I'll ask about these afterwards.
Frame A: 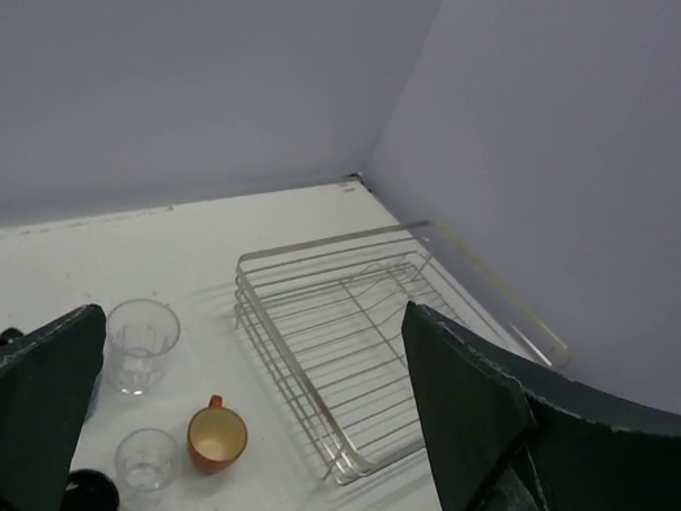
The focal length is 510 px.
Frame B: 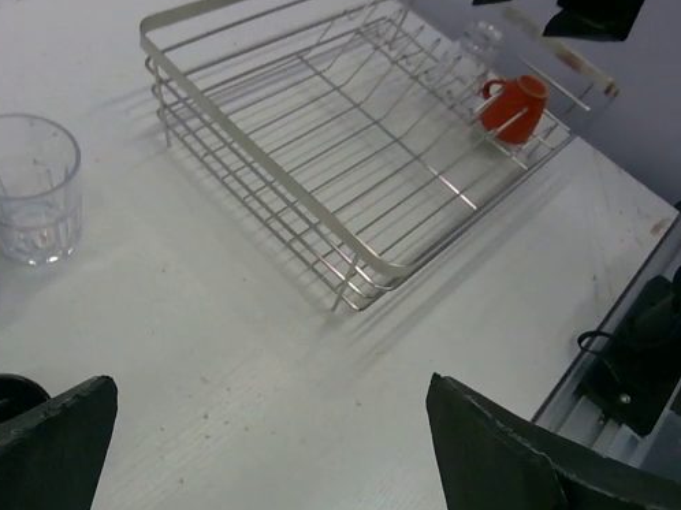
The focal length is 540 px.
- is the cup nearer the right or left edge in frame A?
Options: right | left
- left
